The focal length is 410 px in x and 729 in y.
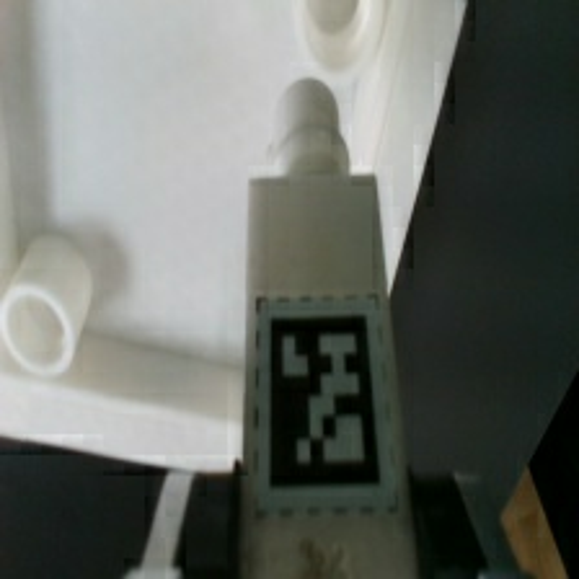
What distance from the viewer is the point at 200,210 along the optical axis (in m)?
0.204

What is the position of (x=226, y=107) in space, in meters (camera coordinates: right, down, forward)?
(-0.031, -0.046, 0.189)

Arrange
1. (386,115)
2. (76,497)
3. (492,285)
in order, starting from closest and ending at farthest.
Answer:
(386,115) < (492,285) < (76,497)

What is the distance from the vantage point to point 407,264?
0.223 m

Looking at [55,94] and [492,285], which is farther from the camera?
[492,285]

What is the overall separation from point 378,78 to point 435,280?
8.3 cm

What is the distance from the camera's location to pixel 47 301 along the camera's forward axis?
0.187m

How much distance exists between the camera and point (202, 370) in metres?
0.232

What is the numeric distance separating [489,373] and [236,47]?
0.185 metres

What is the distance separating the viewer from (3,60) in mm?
174

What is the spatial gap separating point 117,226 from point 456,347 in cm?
19.2

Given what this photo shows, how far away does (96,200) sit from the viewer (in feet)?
0.652

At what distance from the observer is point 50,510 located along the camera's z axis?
10.53 inches

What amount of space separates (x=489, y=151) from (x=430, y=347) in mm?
72

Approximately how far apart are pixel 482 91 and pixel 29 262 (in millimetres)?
218

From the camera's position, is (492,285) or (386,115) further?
(492,285)

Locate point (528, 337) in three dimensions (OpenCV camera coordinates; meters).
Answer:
(0.140, 0.018, 0.244)

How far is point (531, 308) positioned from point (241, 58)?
0.181 m

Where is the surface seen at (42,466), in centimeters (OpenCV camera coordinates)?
(-15.6, 6.3, 25.4)

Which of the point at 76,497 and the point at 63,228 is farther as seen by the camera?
the point at 76,497

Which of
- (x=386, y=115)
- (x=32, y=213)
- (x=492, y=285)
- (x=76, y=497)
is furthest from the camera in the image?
(x=76, y=497)

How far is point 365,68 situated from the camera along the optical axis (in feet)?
0.566

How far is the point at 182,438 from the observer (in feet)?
0.708
